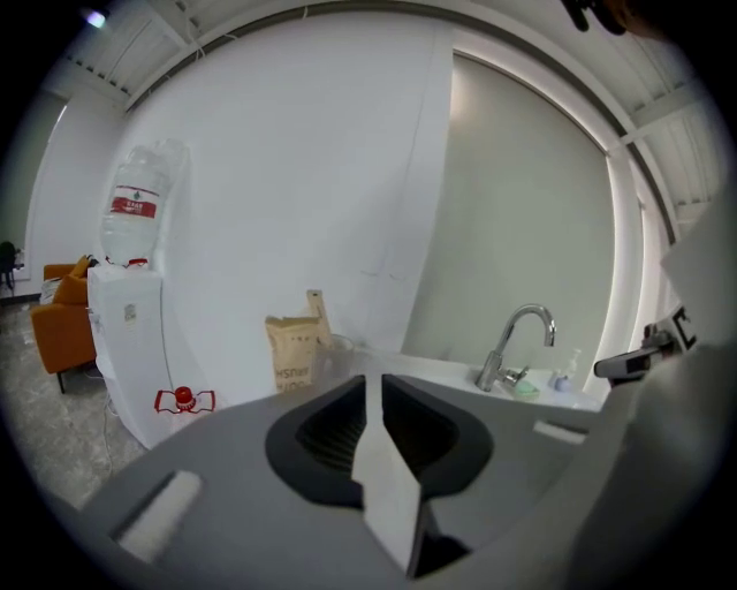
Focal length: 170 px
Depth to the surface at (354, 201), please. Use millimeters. 416
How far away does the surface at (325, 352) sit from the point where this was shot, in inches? 12.4
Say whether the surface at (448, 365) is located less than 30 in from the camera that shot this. yep
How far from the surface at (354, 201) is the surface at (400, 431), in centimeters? 46.4
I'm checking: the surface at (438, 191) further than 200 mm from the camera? yep
